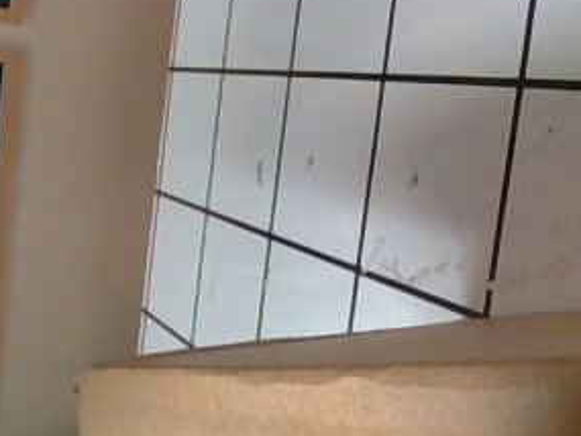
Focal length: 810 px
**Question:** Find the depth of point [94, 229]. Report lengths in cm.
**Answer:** 73 centimetres

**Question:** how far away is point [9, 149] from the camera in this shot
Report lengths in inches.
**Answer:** 27 inches

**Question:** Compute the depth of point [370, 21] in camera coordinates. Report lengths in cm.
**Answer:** 42 centimetres

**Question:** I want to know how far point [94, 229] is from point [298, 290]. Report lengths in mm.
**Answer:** 310 millimetres

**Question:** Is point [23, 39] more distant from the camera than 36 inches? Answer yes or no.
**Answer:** no

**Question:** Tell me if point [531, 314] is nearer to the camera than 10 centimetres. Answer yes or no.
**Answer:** no

